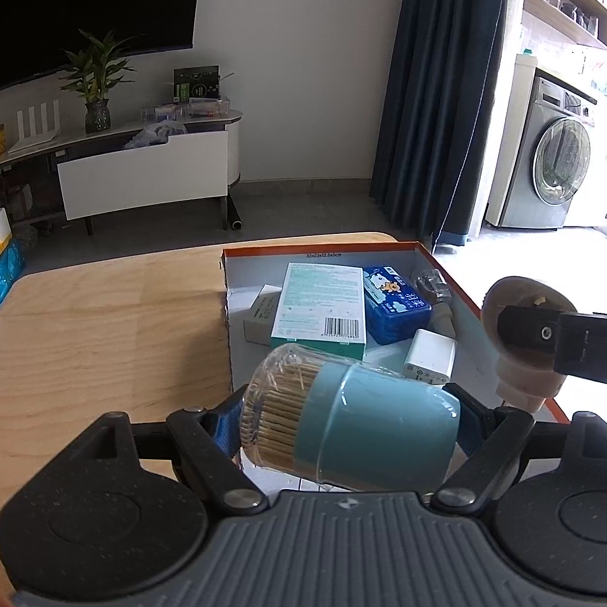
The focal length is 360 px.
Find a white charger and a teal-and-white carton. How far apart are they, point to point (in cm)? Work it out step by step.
White charger: at (431, 357), depth ≈ 29.0 cm
Teal-and-white carton: at (321, 311), depth ≈ 27.4 cm
Difference in the image plane ≈ 9.5 cm
Depth difference = 29.0 − 27.4 = 1.6 cm
Distance = √(difference in the image plane² + depth difference²) = √(9.5² + 1.6²) = 9.6 cm
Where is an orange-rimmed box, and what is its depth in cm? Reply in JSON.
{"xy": [455, 287], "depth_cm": 35.2}
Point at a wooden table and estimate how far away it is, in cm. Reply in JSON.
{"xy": [101, 326], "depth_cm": 30.4}
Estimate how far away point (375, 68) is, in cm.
137.0
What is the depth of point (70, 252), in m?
1.06
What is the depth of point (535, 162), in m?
1.42
